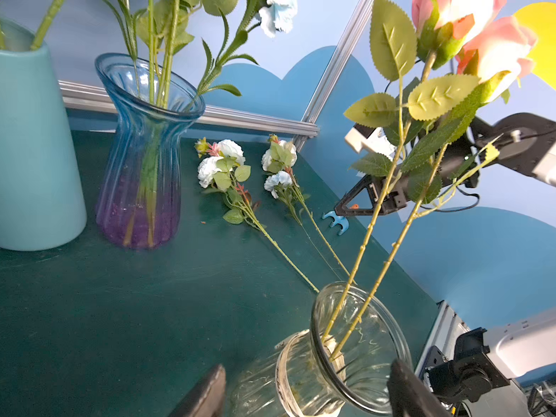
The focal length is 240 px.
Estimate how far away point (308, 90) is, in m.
0.740
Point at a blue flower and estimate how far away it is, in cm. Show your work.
Position in the image: (275, 16)
Opposite edges: (258, 18), (292, 18)
Apparent span = 292 − 258 = 34 px
Actual span ≈ 3.5 cm
Distance = focal length × actual span ÷ apparent span = 240 × 3.5 ÷ 34 = 24.7 cm
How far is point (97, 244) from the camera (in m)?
0.325
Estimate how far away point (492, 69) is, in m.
0.167
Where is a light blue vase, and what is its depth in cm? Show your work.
Position in the image: (27, 192)
Opposite edges: (29, 30), (29, 250)
Apparent span = 250 − 30 = 220 px
Actual span ≈ 21.0 cm
Distance = focal length × actual span ÷ apparent span = 240 × 21.0 ÷ 220 = 22.9 cm
